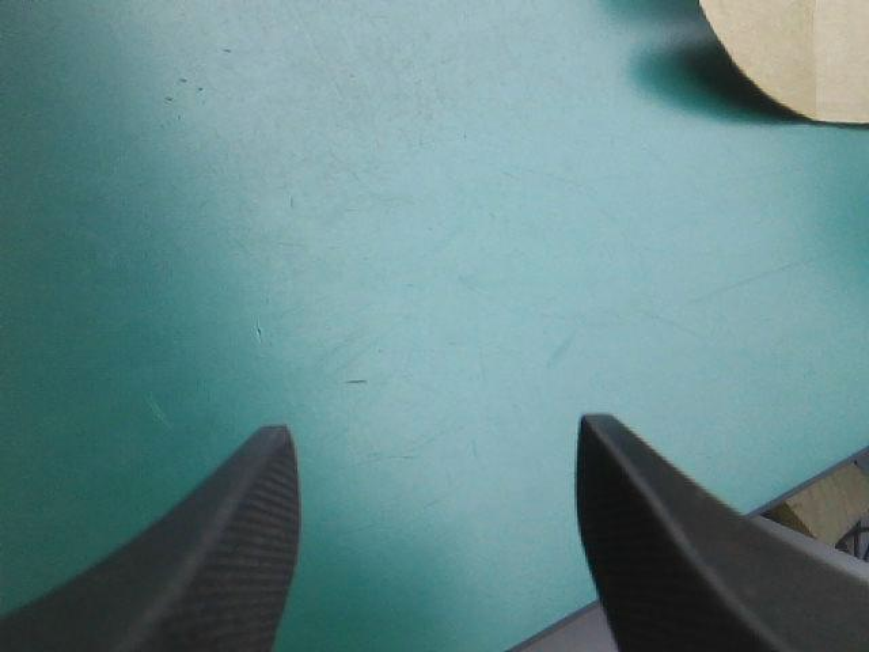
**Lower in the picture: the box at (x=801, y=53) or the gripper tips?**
the gripper tips

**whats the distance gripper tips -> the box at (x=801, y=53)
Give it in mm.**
345mm

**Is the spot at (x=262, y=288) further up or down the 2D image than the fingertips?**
up

